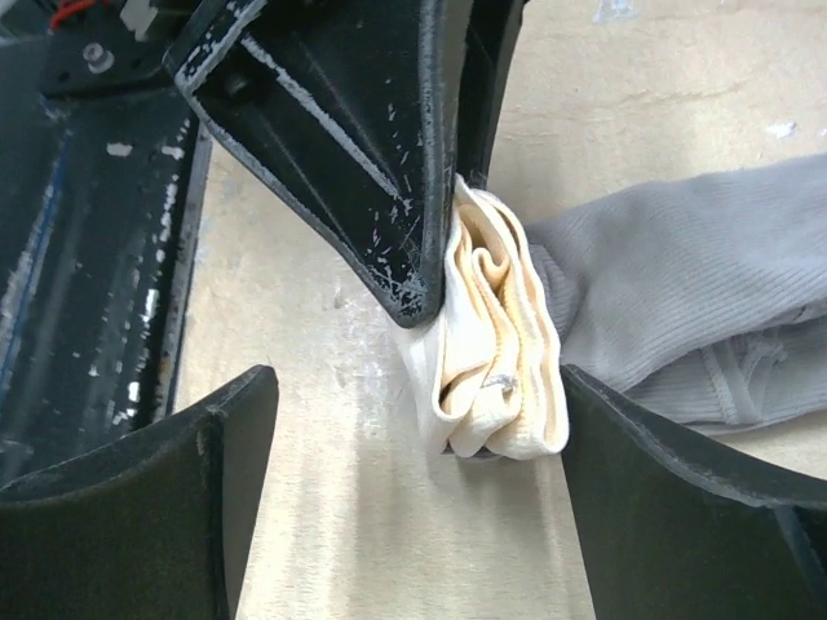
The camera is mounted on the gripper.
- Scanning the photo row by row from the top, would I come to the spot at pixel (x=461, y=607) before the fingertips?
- No.
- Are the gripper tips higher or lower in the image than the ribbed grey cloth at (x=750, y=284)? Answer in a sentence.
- The gripper tips are lower in the image.
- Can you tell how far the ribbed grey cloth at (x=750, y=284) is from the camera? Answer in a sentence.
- It's 14.1cm away.
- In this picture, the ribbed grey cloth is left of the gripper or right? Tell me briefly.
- Right!
